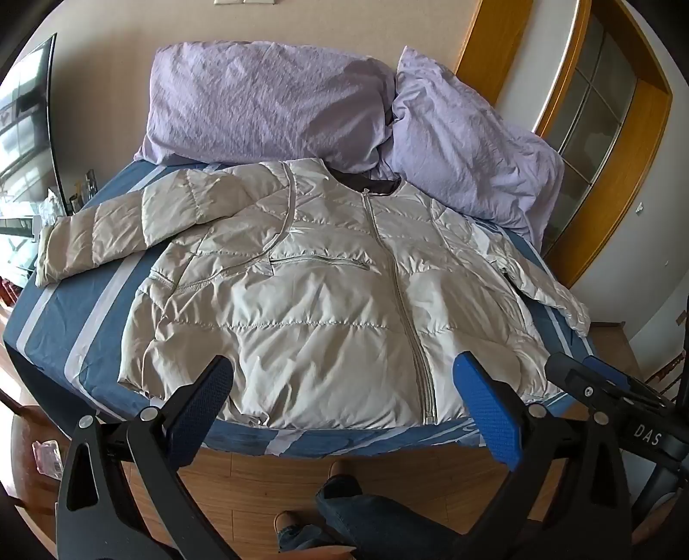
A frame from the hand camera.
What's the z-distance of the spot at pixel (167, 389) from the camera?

Around 17.7 cm

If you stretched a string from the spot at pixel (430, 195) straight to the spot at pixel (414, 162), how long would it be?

Around 10.0 cm

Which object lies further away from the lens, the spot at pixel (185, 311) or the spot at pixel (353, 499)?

The spot at pixel (353, 499)

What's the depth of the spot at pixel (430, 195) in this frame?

Around 62.8 cm

